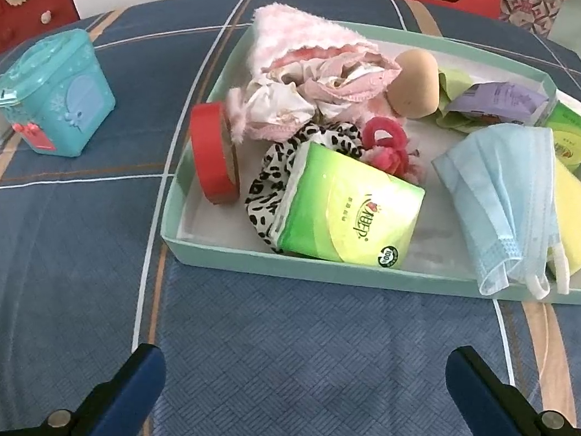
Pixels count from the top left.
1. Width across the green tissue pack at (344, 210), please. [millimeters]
Just about 45 millimeters.
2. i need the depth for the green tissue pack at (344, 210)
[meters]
I'd estimate 0.144 meters.
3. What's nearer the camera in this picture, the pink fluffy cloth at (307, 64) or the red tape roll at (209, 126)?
The red tape roll sits closer.
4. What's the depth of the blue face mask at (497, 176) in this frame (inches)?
Roughly 6.0 inches from the viewpoint.
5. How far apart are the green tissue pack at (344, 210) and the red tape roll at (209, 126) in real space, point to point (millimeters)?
Roughly 78 millimeters.
